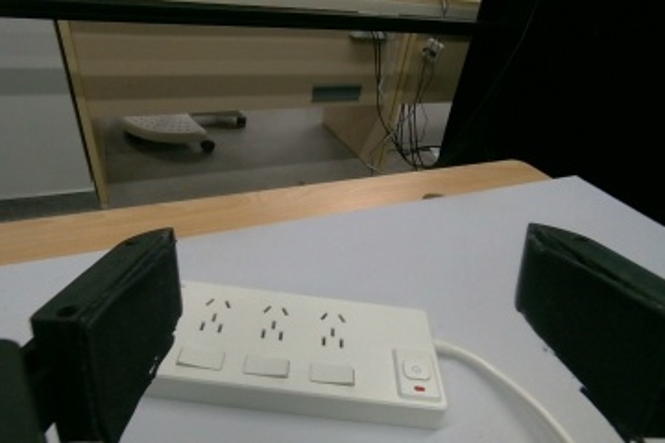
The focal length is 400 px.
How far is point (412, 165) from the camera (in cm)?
192.7
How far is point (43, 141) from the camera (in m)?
1.22
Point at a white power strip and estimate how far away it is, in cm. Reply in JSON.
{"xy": [281, 353], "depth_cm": 27.7}
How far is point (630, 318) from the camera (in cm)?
6.7
